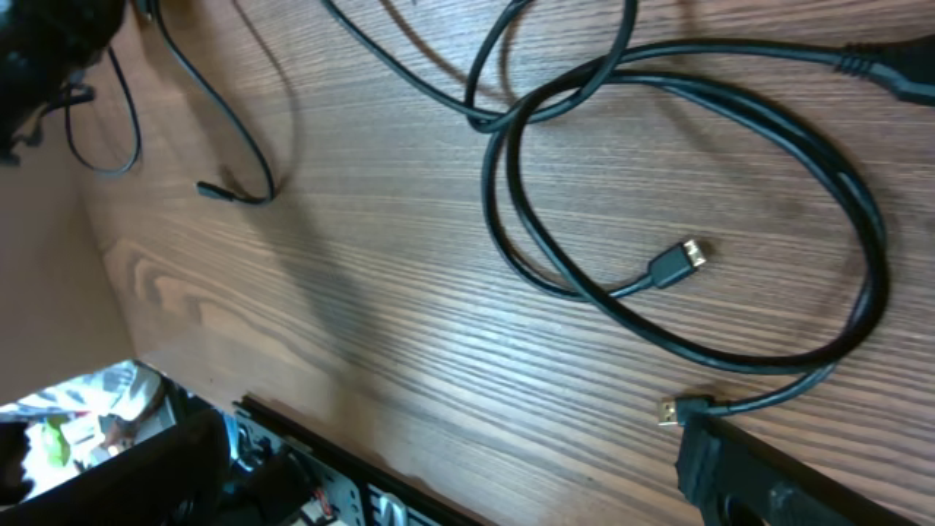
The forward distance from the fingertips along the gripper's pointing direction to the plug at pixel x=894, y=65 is 9.7 cm.
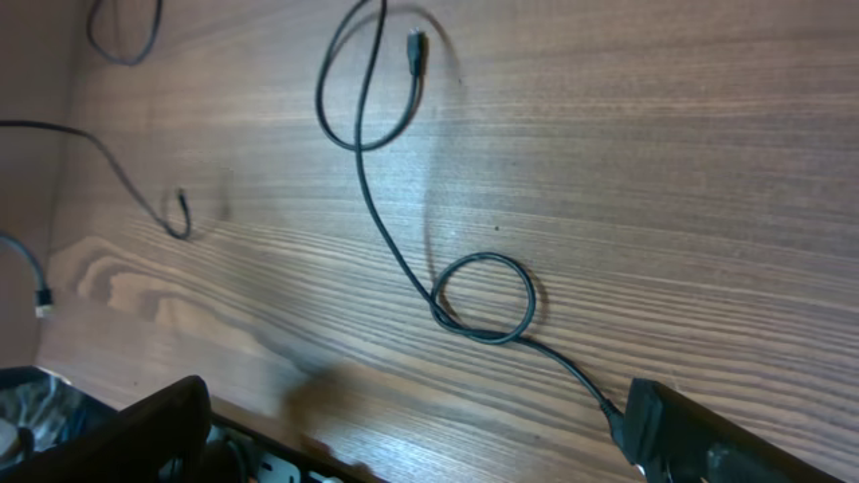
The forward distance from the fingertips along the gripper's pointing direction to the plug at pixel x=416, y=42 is 37.8 cm.
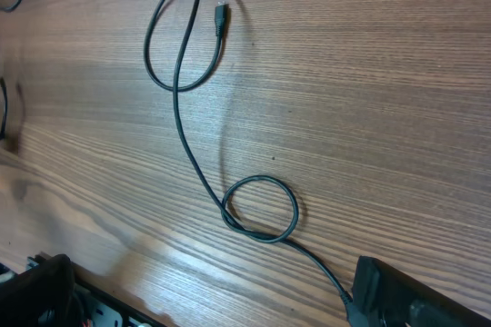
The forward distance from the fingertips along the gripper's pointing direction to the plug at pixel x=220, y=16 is 33.7 cm.
